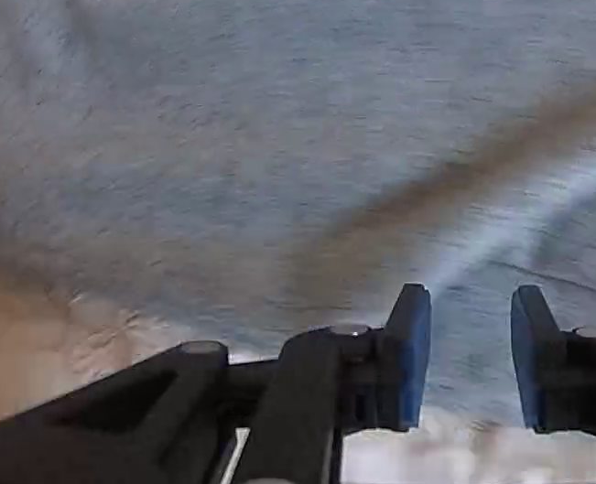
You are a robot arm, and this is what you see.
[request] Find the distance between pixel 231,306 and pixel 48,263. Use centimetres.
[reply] roughly 8.8 cm
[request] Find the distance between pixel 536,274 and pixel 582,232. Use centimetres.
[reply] roughly 1.8 cm
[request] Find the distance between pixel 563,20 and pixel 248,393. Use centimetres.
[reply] roughly 17.8 cm
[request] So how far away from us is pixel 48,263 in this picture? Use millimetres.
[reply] roughly 251 mm
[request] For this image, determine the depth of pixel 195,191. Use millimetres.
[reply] roughly 223 mm
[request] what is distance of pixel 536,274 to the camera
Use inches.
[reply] roughly 6.9 in
